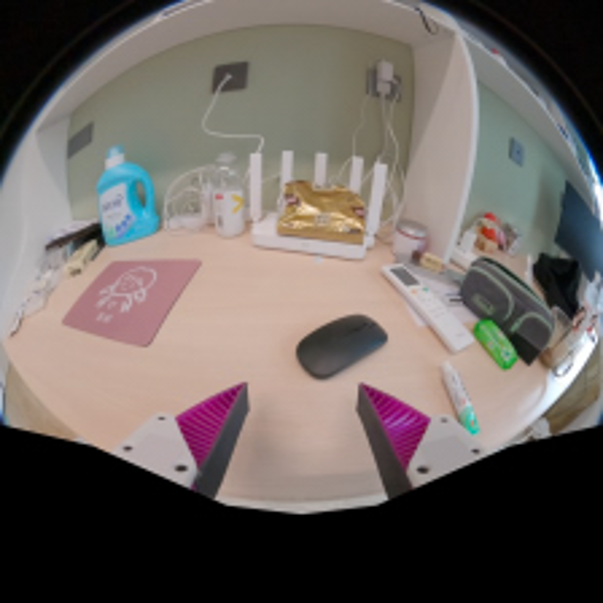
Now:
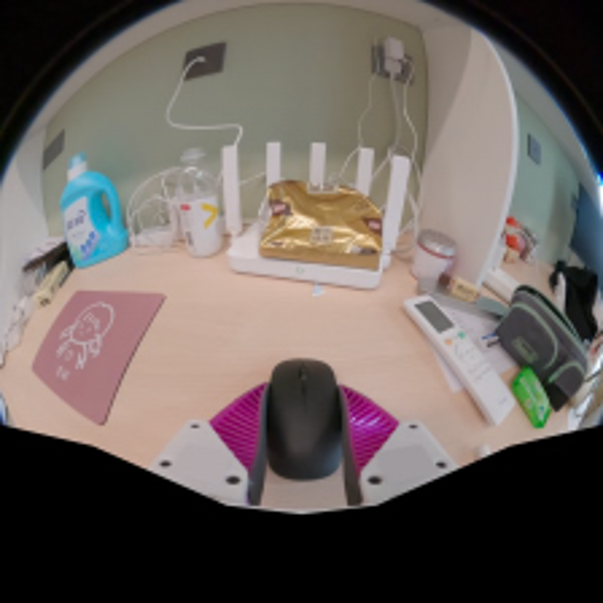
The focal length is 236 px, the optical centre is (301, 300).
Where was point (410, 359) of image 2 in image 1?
[384, 303]
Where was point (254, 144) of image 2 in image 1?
[271, 151]
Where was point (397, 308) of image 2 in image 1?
[377, 272]
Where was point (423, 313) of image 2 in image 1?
[396, 275]
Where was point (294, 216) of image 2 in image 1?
[302, 206]
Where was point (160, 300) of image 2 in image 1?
[197, 264]
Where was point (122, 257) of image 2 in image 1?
[154, 237]
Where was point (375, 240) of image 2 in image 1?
[360, 223]
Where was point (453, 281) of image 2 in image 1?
[423, 255]
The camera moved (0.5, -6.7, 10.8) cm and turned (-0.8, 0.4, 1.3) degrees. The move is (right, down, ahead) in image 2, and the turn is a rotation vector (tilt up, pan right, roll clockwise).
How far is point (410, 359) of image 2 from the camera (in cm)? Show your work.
Match in image 1: (384, 303)
Lens distortion: too large to triangulate
Estimated depth ≈ 22.9 cm
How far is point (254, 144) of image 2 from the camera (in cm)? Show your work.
Match in image 1: (271, 151)
Lens distortion: too large to triangulate
Estimated depth ≈ 37.2 cm
